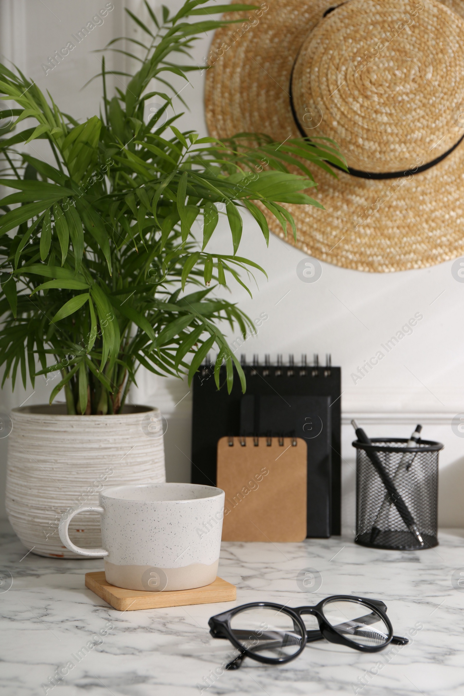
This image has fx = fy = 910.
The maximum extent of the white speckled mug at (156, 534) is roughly 0.125 m.
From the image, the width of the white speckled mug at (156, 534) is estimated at 0.084 m.
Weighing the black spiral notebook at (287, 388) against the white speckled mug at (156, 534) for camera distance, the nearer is the white speckled mug.
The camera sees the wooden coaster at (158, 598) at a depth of 0.699 m.
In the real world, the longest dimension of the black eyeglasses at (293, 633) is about 0.129 m.
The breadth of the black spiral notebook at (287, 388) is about 0.171 m.
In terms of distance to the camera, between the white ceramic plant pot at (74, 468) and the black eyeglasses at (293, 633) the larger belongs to the white ceramic plant pot.
